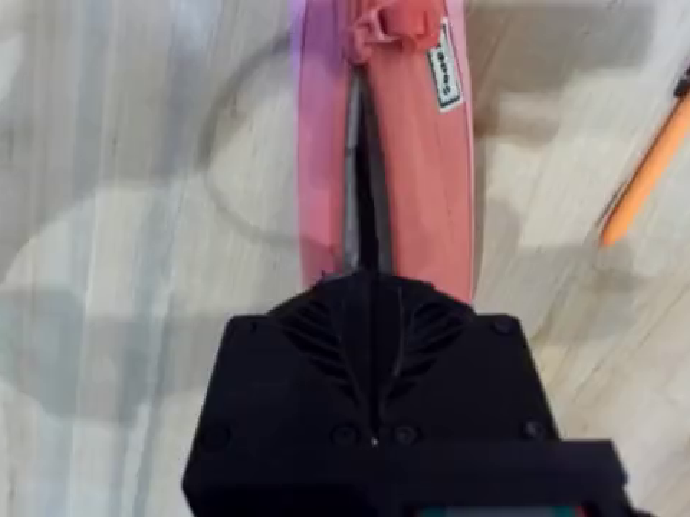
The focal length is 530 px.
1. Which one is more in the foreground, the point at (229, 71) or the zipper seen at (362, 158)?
zipper seen at (362, 158)
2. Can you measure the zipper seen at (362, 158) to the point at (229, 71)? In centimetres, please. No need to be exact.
12
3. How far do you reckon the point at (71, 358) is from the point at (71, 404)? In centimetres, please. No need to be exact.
5
